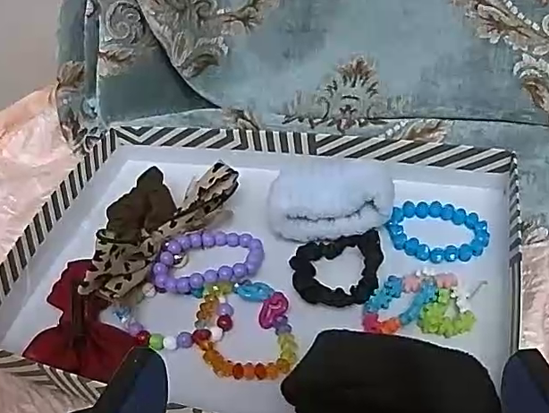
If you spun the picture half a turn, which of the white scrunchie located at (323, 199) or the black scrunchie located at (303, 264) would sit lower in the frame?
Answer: The white scrunchie
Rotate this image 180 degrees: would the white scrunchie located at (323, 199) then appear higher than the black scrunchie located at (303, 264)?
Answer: No
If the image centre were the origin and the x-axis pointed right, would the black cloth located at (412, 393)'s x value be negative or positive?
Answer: Positive
